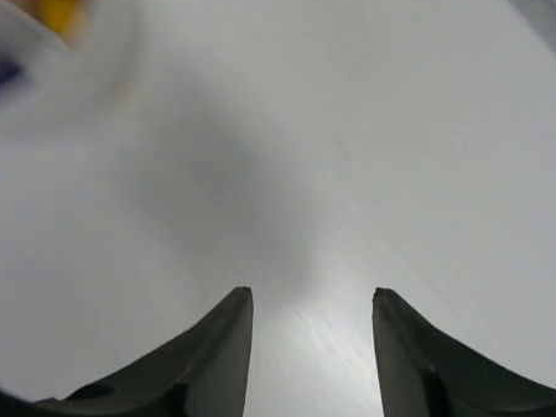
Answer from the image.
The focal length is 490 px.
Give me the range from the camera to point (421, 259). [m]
0.328 m.
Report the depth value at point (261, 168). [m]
0.324 m.
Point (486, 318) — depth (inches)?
13.0 in.
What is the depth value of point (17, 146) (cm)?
31.8 cm.
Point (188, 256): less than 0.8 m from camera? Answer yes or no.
Yes.
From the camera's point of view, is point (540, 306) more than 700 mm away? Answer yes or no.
No.
